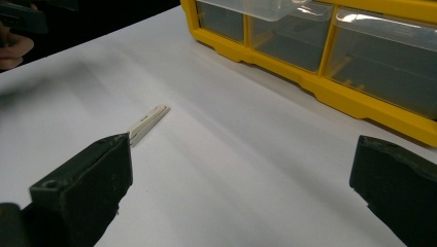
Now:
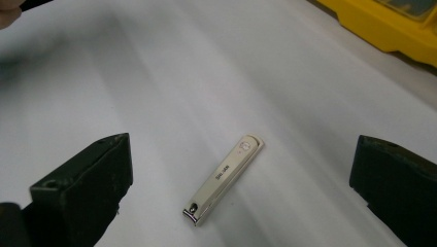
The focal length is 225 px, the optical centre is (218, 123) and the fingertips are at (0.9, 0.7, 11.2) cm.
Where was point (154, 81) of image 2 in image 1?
[111, 93]
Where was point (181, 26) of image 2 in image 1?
[127, 64]
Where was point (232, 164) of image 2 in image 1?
[149, 115]
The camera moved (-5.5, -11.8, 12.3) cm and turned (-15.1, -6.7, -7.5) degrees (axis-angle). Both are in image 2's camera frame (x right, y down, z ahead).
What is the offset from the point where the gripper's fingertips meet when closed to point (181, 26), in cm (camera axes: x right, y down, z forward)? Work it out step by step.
In image 1: (127, 64)
Lens distortion: small
Corrected for the turn = (127, 64) rotated by (15.1, 6.7, 7.5) degrees = (161, -13)
Parallax in y = -13 - 26 = -39 px
Pixels from centre = -13 - 123 = -136 px
Depth = (focal length × move down - pixels from centre × move ahead) / parallax = (225 × (-11.8) - (-136) × 12.3) / (-39) = (-2655 - (-1672.8)) / (-39) = -982.2 / (-39) = 25.2 cm
Right of the camera ≈ -4.1 cm
Down from the camera ≈ -11.0 cm
From the fingertips = (right, down, depth) - fingertips = (-4.1, -11.0, 25.2) - (0.9, 0.7, 11.2) = (-5.0, -11.7, 14.0) cm
Would the fingertips close on that exact spot? no
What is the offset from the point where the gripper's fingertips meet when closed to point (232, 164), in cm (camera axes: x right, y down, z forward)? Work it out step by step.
In image 1: (149, 115)
Lens distortion: small
Corrected for the turn = (149, 115) rotated by (15.1, 6.7, 7.5) degrees = (180, 47)
Parallax in y = 47 - 164 = -117 px
Pixels from centre = 47 - 123 = -76 px
Depth = (focal length × move down - pixels from centre × move ahead) / parallax = (225 × (-11.8) - (-76) × 12.3) / (-117) = (-2655 - (-934.8)) / (-117) = -1720.2 / (-117) = 14.7 cm
Right of the camera = (x - centre x) × depth / focal length = (232 - 218) × 14.7 / 225 = 0.9 cm
Down from the camera = (y - centre y) × depth / focal length = (164 - 123) × 14.7 / 225 = 2.7 cm
From the fingertips = (right, down, depth) - fingertips = (0.9, 2.7, 14.7) - (0.9, 0.7, 11.2) = (0.0, 2.0, 3.5) cm
Would the fingertips close on that exact spot? no
